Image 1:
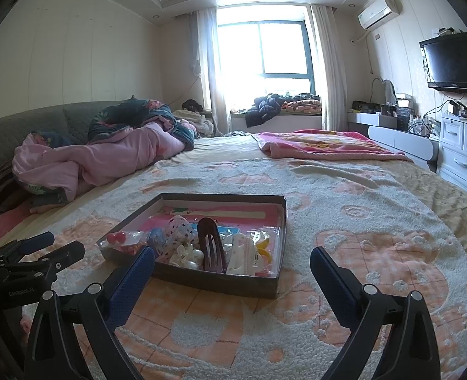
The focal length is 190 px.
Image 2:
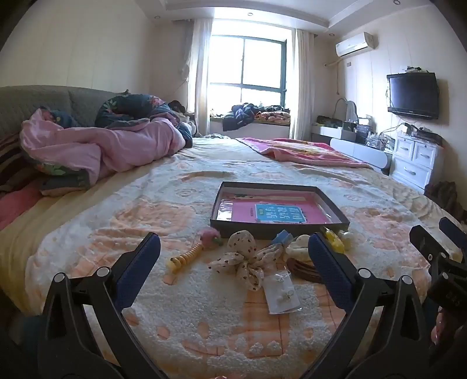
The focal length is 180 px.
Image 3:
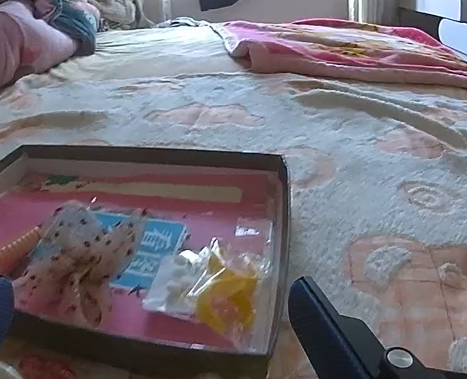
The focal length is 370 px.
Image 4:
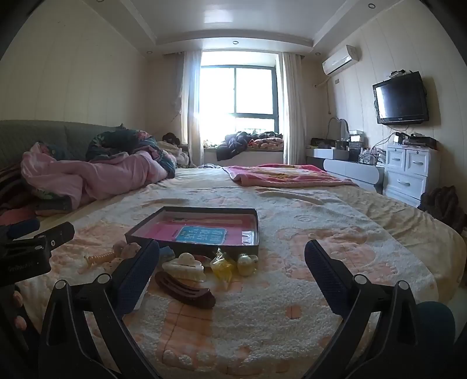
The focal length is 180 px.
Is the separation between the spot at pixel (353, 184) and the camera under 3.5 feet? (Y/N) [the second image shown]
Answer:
Y
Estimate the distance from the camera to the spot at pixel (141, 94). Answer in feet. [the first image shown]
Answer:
7.4 feet
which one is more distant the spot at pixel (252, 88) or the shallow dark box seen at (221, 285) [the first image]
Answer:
the spot at pixel (252, 88)
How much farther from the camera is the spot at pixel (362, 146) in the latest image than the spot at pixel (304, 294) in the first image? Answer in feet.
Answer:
5.4 feet
